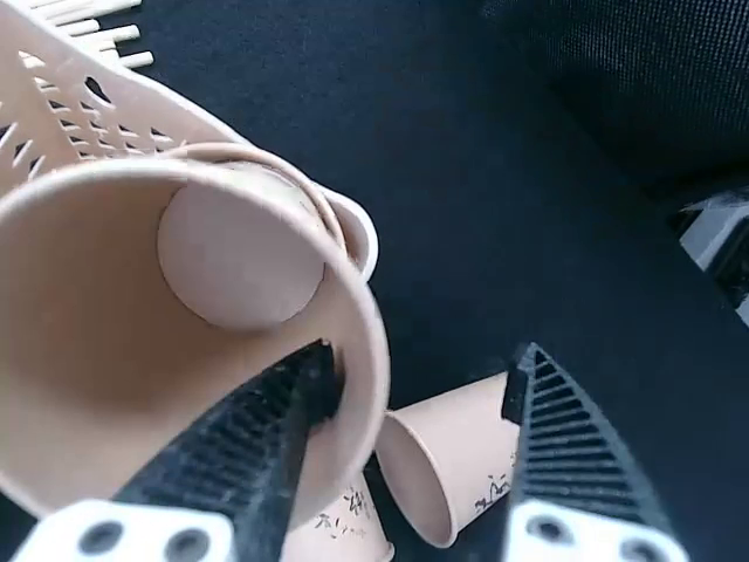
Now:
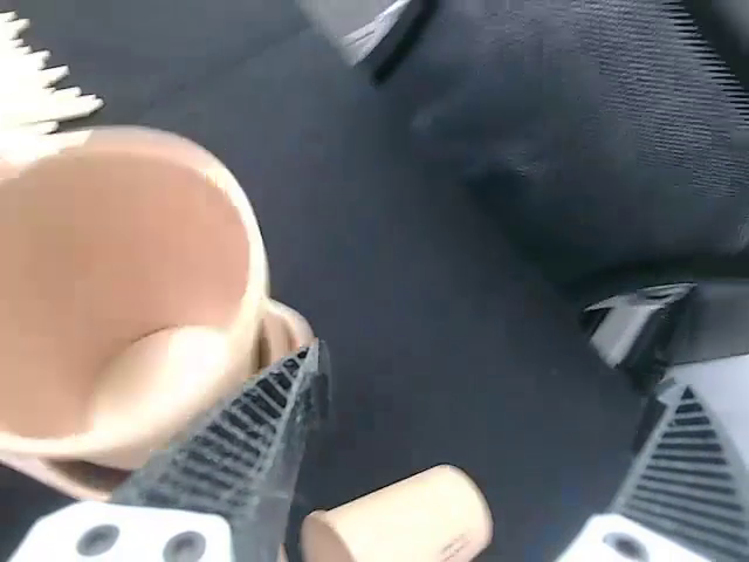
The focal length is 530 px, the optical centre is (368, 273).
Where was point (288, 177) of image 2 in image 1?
[338, 63]
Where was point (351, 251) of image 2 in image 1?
[408, 144]
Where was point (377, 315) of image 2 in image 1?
[435, 213]
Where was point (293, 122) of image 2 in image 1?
out of view
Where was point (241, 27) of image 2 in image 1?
out of view
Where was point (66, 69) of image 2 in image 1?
out of view
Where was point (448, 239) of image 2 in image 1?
[514, 129]
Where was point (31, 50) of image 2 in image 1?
out of view
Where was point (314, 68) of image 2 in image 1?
out of view
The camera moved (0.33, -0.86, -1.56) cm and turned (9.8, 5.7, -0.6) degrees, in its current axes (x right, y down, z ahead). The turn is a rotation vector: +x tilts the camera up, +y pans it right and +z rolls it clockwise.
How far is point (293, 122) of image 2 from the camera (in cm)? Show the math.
In image 1: out of view, so can't triangulate
Estimated depth ≈ 40.2 cm
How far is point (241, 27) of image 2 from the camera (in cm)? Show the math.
In image 1: out of view, so can't triangulate
Estimated depth ≈ 41.6 cm
